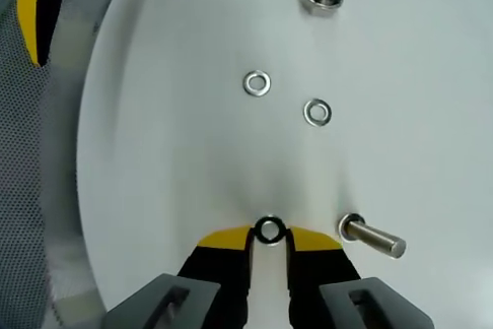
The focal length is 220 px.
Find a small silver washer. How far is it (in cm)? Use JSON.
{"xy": [255, 74], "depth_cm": 14.8}
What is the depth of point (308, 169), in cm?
13.4
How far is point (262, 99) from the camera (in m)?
0.145
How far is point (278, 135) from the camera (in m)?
0.139
